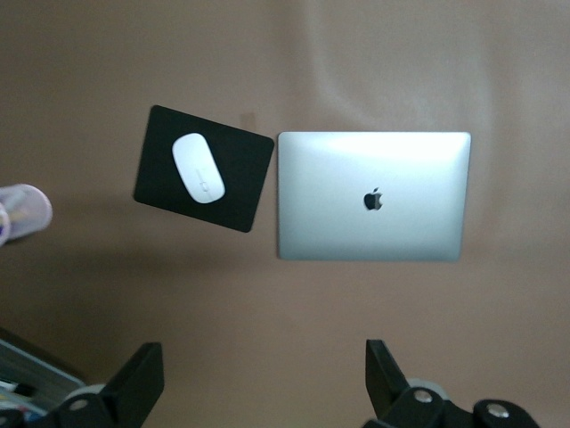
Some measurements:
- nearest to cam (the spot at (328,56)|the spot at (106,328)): The spot at (328,56)
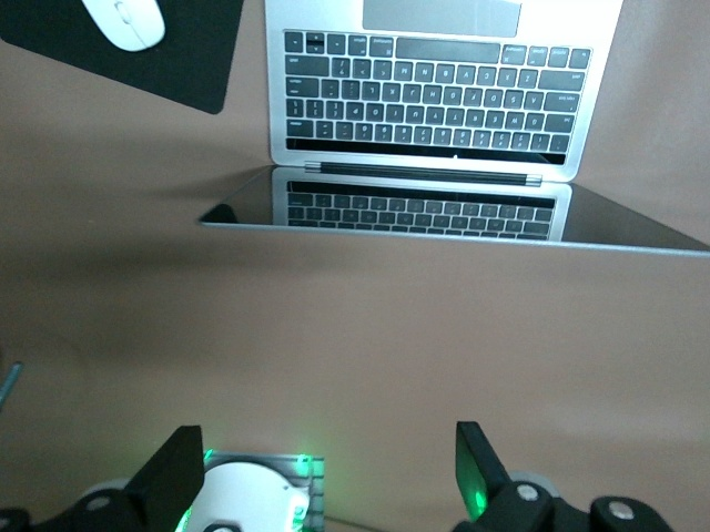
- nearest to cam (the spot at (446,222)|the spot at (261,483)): The spot at (446,222)
